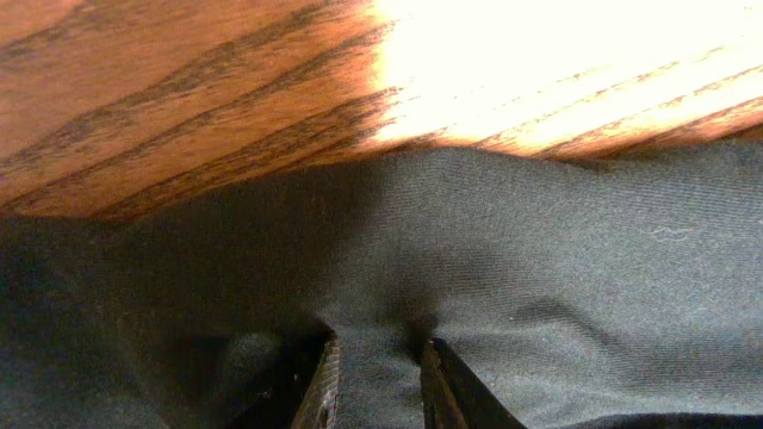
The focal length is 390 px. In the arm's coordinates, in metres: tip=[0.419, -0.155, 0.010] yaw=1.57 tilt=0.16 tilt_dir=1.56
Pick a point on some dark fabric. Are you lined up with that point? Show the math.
Dark fabric: at (576, 268)
Going straight down, the gripper lands at: (377, 345)
Gap right in the image ~ 0.050 m
Gap up in the image ~ 0.018 m
Image right, in the arm's axes = (cos(yaw), sin(yaw)) = (cos(1.57), sin(1.57)) = (0.001, 1.000)
Image up, in the arm's axes = (-sin(yaw), cos(yaw)) = (-1.000, 0.001)
Move = gap right * image right + gap up * image up = 0.050 * (0.001, 1.000) + 0.018 * (-1.000, 0.001) = (-0.018, 0.050) m
New position = tip + move = (0.419, -0.155) + (-0.018, 0.050) = (0.401, -0.105) m
Length of the move = sqrt((-0.018)**2 + 0.050**2) = 0.053 m
Lined up (within 0.02 m)? 0.053 >= 0.02, so no
